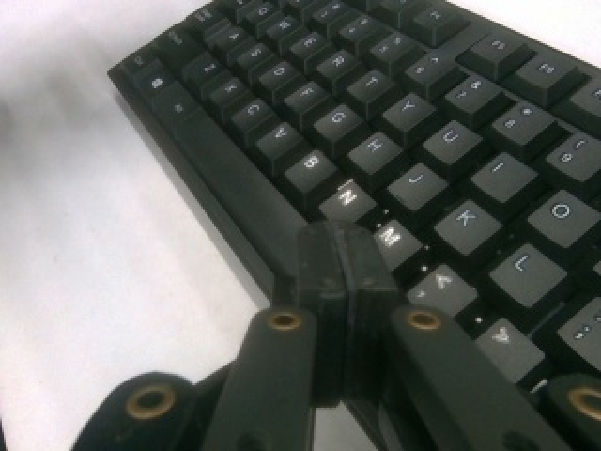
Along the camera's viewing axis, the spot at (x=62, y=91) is 22.6 centimeters out.
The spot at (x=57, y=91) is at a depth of 22.7 centimeters.
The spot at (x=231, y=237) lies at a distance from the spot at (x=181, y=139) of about 5.1 centimeters.
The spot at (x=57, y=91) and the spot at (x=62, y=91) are 0.4 centimeters apart.
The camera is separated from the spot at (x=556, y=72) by 13.0 centimeters.
